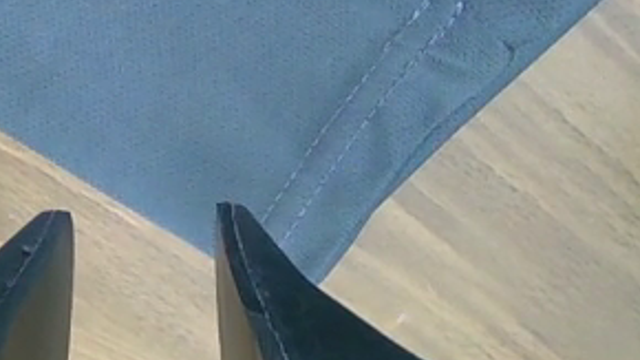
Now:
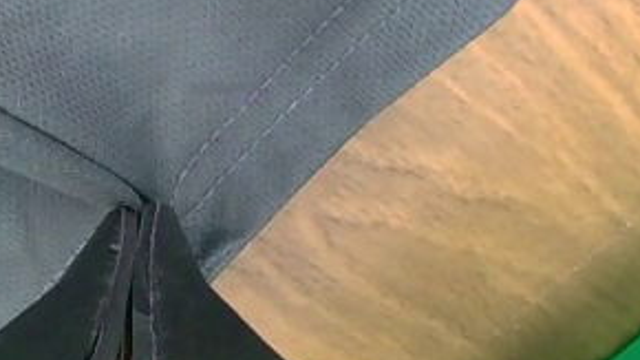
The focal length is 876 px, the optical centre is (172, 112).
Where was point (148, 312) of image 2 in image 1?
on the gripper
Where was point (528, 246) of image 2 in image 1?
out of view
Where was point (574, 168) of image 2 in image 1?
out of view
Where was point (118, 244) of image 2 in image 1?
on the gripper
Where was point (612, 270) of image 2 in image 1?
out of view
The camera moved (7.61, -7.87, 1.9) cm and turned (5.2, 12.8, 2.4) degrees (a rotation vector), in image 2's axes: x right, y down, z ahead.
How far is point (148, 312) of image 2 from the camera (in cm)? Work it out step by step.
Match in image 1: it moves with the camera, so can't triangulate
Estimated depth ≈ 9.7 cm
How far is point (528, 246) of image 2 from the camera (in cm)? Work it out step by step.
Match in image 1: out of view, so can't triangulate
Estimated depth ≈ 18.0 cm
